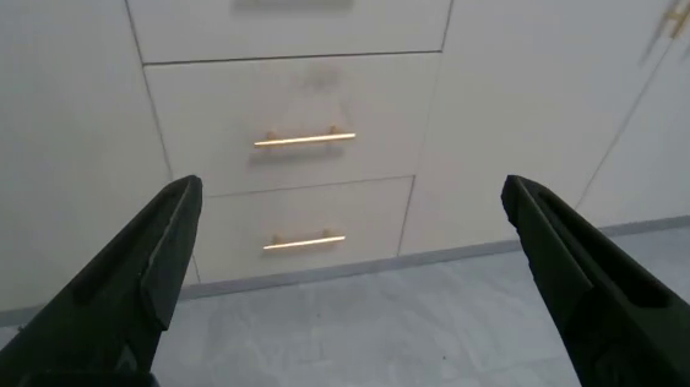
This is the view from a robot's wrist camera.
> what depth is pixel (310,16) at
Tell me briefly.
54.1 centimeters, roughly.
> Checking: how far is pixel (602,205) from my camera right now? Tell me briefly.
Around 104.8 centimeters.
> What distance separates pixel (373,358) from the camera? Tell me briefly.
About 80.9 centimeters from the camera.
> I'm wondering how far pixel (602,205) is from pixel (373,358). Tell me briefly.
My estimate is 70.9 centimeters.
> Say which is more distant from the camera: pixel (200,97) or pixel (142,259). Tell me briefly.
It's pixel (200,97).
